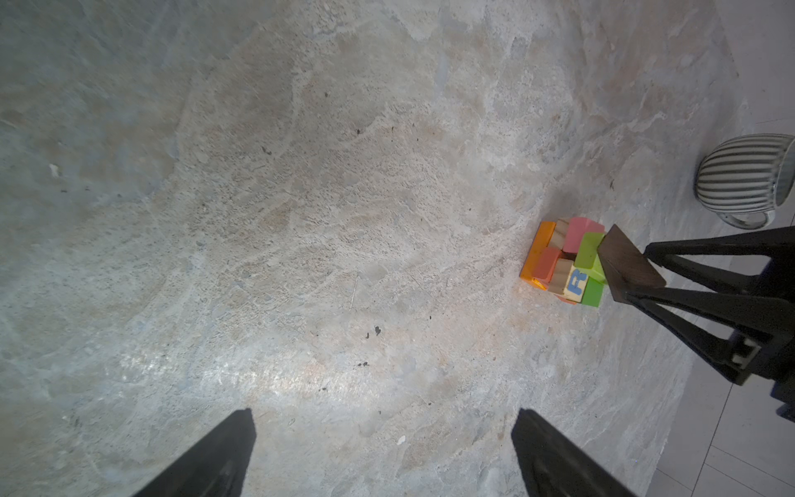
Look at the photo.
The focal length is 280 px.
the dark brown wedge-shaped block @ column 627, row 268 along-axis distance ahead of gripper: 14.3 cm
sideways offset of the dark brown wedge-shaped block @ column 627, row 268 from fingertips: 20.7 cm right
